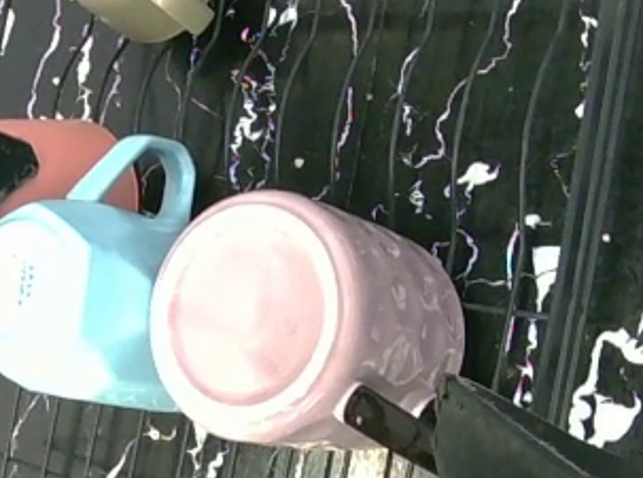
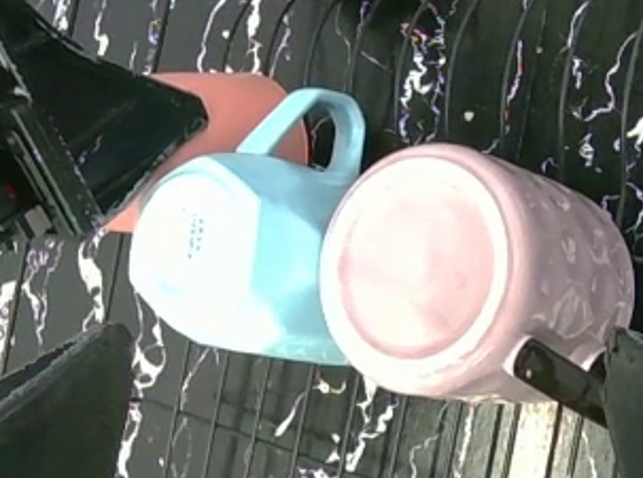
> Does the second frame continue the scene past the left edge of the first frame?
yes
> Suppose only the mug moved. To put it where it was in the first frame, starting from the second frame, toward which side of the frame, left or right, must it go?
left
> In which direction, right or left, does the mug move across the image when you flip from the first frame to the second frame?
right
